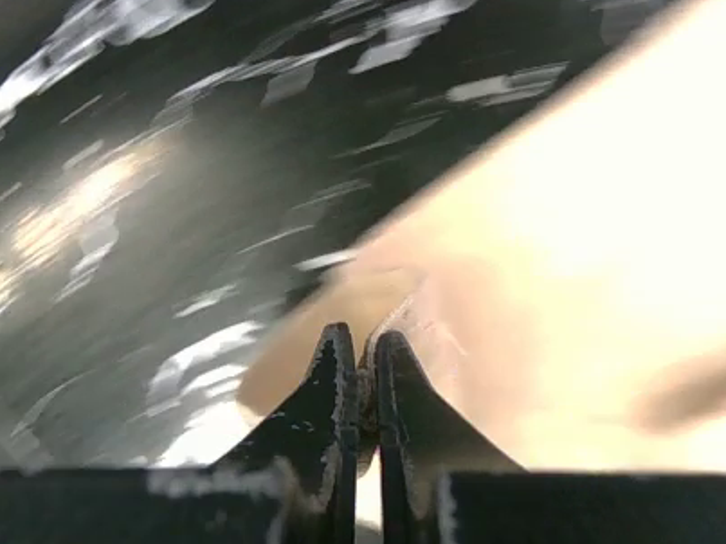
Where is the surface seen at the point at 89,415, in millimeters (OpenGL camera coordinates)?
(-92, -48, -241)

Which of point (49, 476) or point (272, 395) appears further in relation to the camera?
point (272, 395)

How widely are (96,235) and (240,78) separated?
0.07m

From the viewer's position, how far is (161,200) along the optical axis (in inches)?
9.24

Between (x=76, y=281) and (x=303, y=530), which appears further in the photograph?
(x=76, y=281)

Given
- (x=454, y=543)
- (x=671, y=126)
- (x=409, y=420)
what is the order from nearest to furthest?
(x=454, y=543) < (x=409, y=420) < (x=671, y=126)

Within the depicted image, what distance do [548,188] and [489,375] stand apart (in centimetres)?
6.5

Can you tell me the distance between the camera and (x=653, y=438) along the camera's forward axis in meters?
0.24

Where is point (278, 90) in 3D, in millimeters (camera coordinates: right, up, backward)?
(-28, 60, -232)

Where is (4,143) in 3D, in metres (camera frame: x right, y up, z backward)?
(-0.118, 0.043, -0.233)

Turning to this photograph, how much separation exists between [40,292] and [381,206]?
0.385ft

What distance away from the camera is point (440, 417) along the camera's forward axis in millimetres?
96

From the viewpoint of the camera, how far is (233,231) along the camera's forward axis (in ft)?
0.77

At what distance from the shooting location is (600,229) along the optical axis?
9.17 inches

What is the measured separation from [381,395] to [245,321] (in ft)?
0.45

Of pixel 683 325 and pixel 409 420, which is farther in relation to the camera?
pixel 683 325

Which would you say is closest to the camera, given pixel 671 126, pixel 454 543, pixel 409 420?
pixel 454 543

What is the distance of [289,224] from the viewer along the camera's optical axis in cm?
23.5

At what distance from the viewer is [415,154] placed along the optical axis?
233mm

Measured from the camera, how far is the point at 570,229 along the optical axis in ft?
0.76

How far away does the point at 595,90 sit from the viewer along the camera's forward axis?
0.23 m

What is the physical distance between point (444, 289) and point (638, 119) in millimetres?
85

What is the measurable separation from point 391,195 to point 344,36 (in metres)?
0.05
